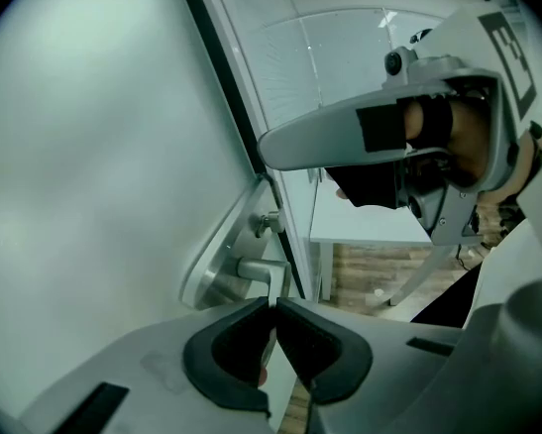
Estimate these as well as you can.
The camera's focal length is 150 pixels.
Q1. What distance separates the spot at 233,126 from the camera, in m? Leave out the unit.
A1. 0.165

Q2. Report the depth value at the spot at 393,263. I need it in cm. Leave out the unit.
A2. 95.4

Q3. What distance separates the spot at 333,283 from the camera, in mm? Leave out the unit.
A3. 981

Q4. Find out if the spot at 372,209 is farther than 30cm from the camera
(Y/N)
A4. Y

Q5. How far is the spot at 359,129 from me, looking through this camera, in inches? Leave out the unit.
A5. 2.2

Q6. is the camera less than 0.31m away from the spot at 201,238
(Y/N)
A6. Y

